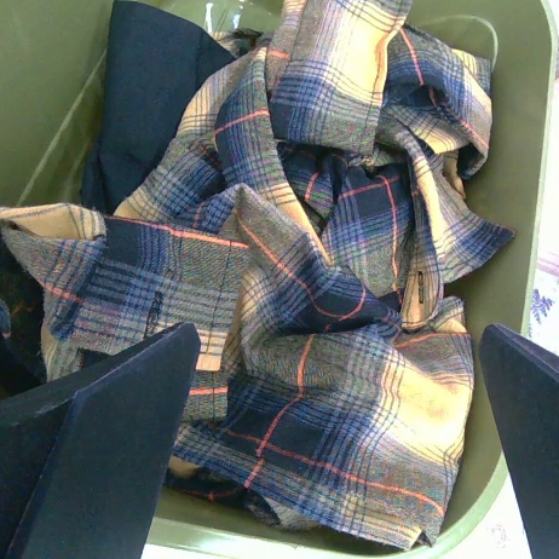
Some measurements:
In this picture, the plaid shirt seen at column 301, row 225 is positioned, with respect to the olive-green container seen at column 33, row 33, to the right.
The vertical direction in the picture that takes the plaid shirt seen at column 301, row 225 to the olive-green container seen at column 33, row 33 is up.
